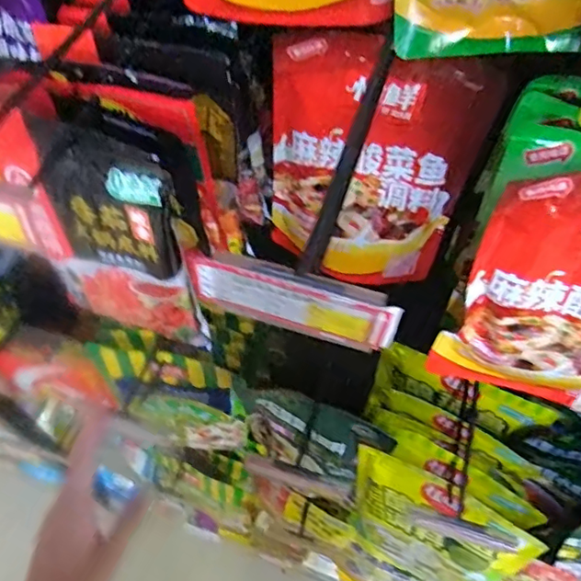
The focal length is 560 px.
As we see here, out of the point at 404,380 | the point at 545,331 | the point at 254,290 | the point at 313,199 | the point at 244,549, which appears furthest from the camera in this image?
the point at 244,549

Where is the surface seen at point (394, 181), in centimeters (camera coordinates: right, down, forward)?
(9.3, -9.7, 50.1)

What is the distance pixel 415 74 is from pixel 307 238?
20.4cm

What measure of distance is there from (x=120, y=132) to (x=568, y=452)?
0.594 meters

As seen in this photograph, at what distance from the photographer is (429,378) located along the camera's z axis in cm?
68.6

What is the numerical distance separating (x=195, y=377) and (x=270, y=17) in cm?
40.9

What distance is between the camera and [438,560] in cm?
67.0

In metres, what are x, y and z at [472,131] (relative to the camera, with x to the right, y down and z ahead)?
(0.146, -0.128, 0.450)

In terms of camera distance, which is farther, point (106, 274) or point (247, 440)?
point (247, 440)

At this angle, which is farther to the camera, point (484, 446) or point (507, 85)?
point (484, 446)

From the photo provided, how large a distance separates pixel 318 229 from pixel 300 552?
3.152ft

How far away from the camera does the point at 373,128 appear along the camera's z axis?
0.470m

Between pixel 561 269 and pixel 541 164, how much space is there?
0.256 ft

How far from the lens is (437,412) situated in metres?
0.648

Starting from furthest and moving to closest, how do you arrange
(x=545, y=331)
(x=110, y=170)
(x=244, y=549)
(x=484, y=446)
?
(x=244, y=549), (x=484, y=446), (x=545, y=331), (x=110, y=170)

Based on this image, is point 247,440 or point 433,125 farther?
point 247,440

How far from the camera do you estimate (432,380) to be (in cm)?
68.5

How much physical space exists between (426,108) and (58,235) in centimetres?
31.1

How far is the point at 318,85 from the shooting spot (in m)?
0.459

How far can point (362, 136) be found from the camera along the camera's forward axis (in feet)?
1.574

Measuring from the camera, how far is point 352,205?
0.527 metres

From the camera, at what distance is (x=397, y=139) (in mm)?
474

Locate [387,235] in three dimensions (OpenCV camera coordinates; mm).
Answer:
(94, -53, 544)
